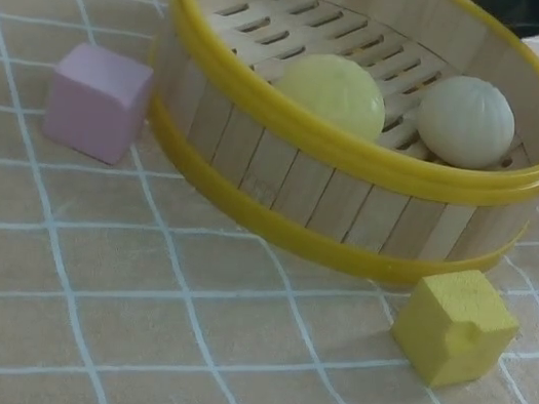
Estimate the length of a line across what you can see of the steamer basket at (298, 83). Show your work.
Actual span ≈ 19.3 cm
Opposite edges: (170, 19), (537, 202)
Span in pixels = √((537 - 170)² + (202 - 19)²) = 410 px
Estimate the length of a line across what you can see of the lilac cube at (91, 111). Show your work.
Actual span ≈ 4.7 cm
Opposite edges: (77, 150), (115, 53)
Span in pixels = √((115 - 77)² + (150 - 53)²) = 104 px
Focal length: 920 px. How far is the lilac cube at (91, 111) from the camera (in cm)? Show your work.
Depth = focal length × actual span / span in pixels = 920 × 4.7 / 104 = 41.6 cm
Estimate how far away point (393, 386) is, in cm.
39.2
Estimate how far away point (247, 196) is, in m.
0.424
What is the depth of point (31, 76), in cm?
45.1
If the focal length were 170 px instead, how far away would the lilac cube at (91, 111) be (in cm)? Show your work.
Depth = focal length × actual span / span in pixels = 170 × 4.7 / 104 = 7.7 cm
